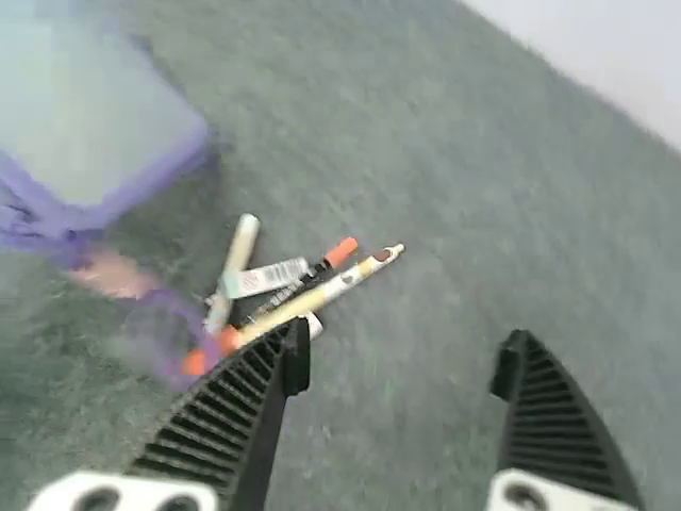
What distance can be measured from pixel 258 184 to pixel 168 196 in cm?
6.3

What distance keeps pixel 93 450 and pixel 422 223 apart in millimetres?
271

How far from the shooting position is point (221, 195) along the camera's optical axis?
34.8cm

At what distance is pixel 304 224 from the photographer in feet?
1.171

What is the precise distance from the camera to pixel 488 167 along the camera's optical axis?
41.4cm

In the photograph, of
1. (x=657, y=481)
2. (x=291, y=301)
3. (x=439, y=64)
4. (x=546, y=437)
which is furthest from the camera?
(x=439, y=64)

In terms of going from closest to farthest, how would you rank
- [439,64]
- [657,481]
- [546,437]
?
1. [546,437]
2. [657,481]
3. [439,64]

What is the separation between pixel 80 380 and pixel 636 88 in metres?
0.514

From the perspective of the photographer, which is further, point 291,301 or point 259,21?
point 259,21

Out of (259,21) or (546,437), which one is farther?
(259,21)

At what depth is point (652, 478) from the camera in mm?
363

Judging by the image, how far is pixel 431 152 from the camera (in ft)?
1.325

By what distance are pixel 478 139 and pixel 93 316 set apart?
12.93 inches

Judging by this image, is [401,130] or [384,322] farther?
[401,130]

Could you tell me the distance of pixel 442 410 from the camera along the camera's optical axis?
33.9cm

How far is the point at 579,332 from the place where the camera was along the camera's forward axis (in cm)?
38.5

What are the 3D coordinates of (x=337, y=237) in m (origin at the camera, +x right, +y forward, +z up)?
(-0.010, 0.360, 0.014)

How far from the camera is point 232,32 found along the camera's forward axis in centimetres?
39.2

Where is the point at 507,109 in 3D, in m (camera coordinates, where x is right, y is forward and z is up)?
(0.142, 0.438, 0.134)

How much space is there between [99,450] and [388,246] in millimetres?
231

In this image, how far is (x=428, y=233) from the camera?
1.245ft

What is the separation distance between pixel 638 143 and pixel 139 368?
18.79 inches

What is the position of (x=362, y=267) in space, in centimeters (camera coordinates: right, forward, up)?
(0.8, 35.3, -0.9)
